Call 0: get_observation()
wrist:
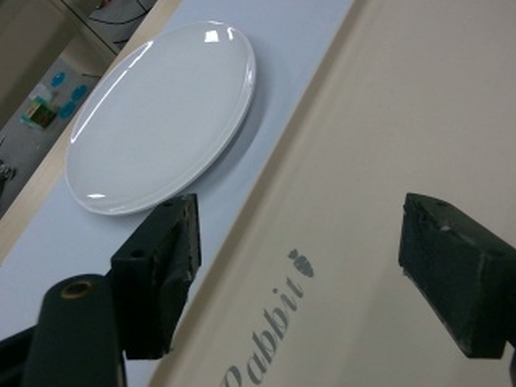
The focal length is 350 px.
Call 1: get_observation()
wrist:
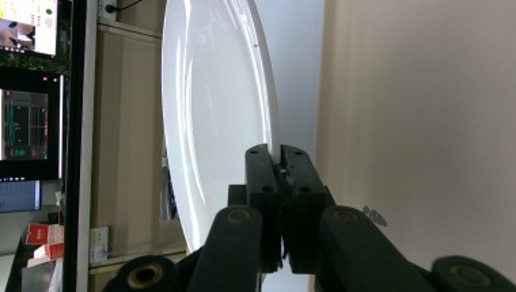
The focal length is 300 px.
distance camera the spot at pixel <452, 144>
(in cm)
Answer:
17.8 centimeters.
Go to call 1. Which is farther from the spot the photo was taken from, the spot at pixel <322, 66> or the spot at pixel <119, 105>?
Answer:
The spot at pixel <119, 105>.
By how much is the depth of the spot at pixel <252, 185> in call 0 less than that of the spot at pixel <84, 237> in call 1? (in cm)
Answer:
109.3 centimeters.
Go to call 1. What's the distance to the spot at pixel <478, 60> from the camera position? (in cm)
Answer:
17.0 centimeters.
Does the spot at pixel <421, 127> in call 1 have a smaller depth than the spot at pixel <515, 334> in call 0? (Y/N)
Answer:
N.
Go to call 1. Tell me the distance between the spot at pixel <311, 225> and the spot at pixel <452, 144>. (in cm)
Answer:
14.3 centimeters.
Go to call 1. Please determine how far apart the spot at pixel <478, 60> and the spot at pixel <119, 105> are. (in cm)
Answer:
152.6 centimeters.
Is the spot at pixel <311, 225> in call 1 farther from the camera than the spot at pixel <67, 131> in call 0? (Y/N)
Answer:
N.
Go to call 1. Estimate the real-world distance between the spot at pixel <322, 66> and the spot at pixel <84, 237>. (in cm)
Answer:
145.1 centimeters.
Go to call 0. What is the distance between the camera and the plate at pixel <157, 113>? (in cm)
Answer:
33.1 centimeters.
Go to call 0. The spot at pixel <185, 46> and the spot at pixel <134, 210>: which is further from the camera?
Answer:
The spot at pixel <185, 46>.
